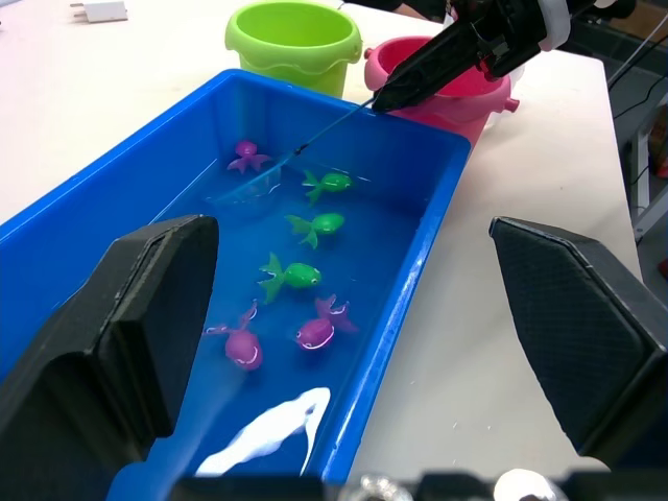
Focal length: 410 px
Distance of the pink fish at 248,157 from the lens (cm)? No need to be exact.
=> 31 centimetres.
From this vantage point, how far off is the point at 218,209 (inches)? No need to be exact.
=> 11 inches.
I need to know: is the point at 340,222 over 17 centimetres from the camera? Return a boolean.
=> True
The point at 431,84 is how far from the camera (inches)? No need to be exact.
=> 9 inches.
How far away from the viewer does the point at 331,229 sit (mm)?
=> 270 millimetres.
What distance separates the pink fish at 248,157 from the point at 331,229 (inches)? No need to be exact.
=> 4 inches.
